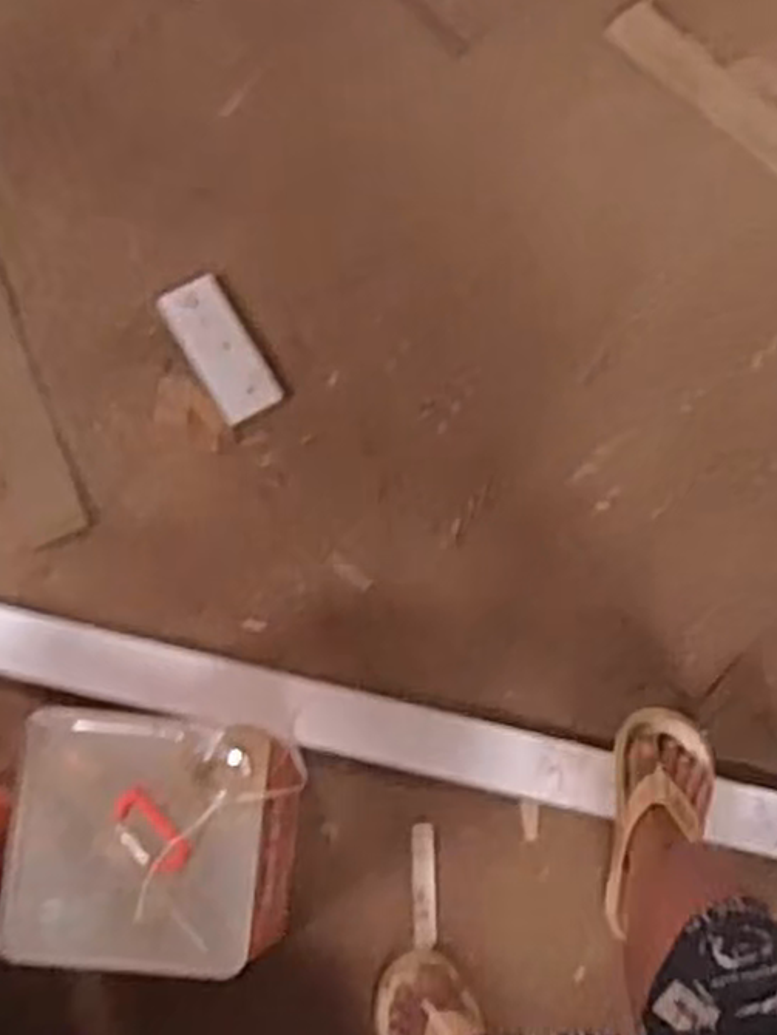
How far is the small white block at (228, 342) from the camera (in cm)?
143.1
